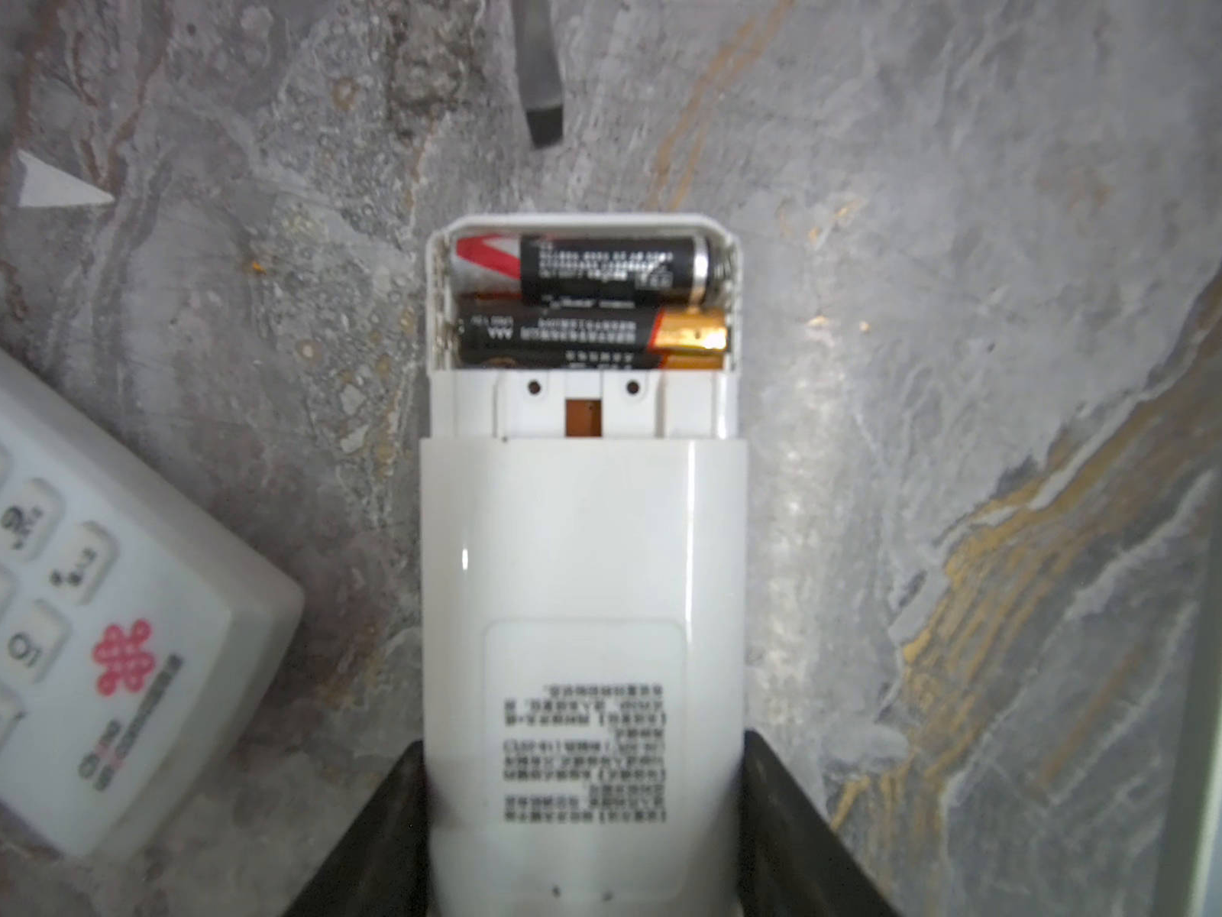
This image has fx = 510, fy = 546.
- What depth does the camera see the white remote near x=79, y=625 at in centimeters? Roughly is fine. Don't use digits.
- eight centimetres
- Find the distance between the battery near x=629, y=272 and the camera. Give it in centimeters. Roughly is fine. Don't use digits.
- nine centimetres
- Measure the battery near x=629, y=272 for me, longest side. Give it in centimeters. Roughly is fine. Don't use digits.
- four centimetres
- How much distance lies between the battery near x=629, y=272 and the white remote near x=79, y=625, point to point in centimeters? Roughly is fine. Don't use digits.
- ten centimetres
